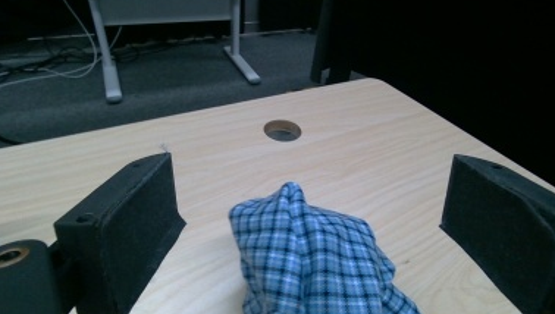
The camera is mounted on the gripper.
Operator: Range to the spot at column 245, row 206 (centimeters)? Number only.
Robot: 21.8
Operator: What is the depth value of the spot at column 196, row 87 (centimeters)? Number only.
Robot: 179.9
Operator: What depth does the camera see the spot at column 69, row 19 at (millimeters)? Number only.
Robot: 1814
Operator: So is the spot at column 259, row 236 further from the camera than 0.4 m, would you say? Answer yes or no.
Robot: No.
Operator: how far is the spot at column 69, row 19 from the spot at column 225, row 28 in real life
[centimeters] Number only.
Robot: 98.1
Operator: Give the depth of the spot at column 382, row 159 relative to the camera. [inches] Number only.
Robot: 15.5
